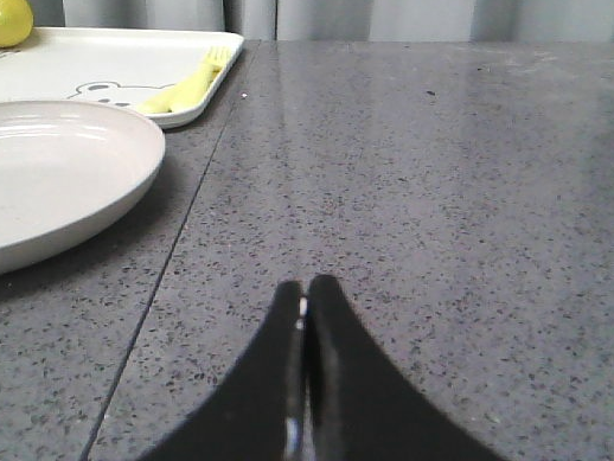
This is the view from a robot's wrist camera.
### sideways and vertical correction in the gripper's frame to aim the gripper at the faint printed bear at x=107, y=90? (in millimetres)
175 mm left; 48 mm down

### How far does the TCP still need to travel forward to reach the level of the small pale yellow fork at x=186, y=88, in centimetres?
roughly 37.5 cm

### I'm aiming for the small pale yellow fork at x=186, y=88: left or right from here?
left

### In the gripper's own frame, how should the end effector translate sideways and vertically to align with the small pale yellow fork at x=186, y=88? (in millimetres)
102 mm left; 41 mm down

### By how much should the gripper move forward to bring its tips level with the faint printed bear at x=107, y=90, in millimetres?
roughly 396 mm

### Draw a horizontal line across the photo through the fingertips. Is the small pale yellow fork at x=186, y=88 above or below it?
above

